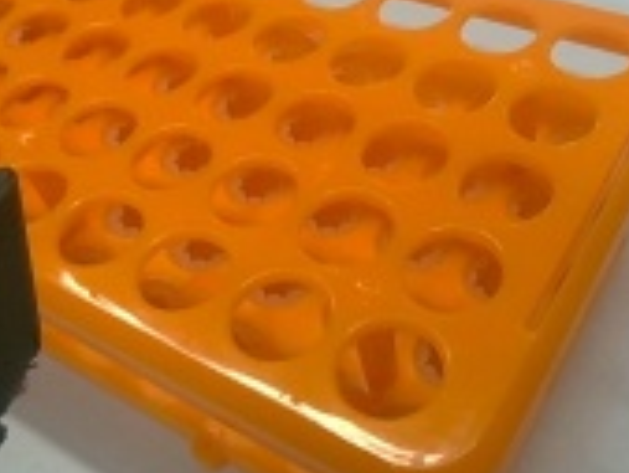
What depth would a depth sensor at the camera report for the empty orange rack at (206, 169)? around 17.1 cm
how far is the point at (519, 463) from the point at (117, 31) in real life around 14.3 cm
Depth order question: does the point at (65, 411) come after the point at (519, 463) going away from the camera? yes
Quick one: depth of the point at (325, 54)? around 18.9 cm
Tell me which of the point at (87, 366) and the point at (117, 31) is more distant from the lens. the point at (117, 31)
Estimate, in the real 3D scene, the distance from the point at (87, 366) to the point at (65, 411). around 2.5 cm
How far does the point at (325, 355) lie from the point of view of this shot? around 13.7 cm
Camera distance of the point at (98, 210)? around 17.0 cm
